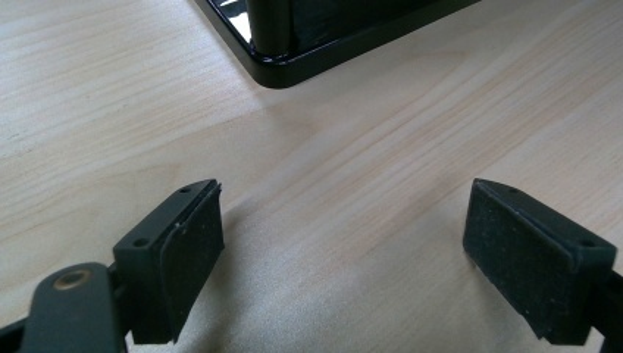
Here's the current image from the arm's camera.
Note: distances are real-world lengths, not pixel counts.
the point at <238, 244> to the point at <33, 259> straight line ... 6.6cm.
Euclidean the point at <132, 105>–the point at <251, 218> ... 7.4cm.
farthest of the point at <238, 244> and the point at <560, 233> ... The point at <238, 244>.
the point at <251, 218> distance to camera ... 10.8cm.
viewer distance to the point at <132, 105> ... 13.2cm.
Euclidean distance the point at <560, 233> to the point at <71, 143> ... 15.7cm.
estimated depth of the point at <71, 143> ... 12.3cm.
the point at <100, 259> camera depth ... 10.1cm.
